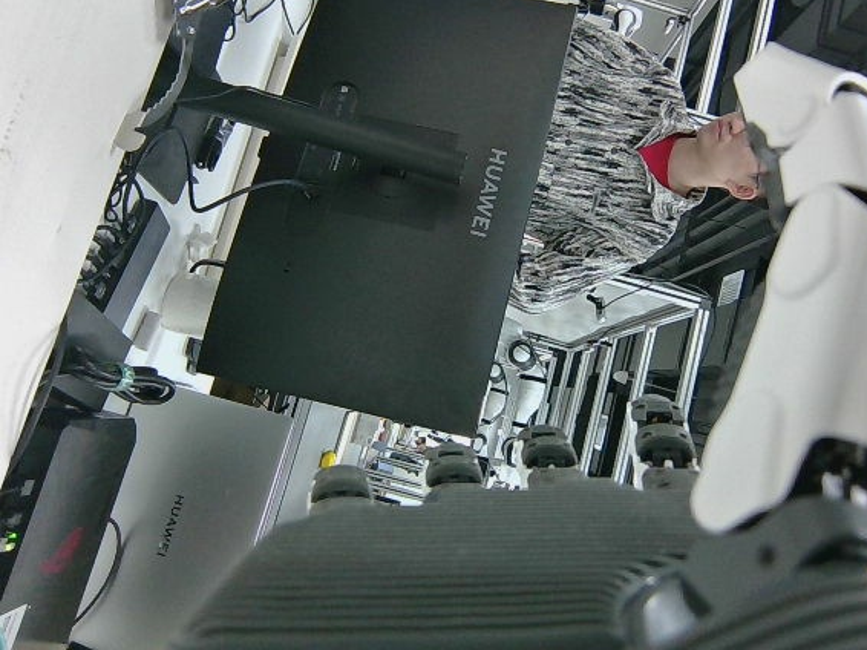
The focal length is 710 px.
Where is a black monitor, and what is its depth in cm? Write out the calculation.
Position in the image: (362, 301)
Edge pixels: (261, 159), (524, 223)
Size in the image = √((524 - 261)² + (223 - 159)²) = 271 px
Actual size ≈ 31.4 cm
Distance from the camera = focal length · actual size / size in the image = 710 · 31.4 / 271 = 82.3 cm
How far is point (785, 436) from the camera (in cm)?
9.5
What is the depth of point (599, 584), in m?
0.097
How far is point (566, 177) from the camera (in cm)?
151.2
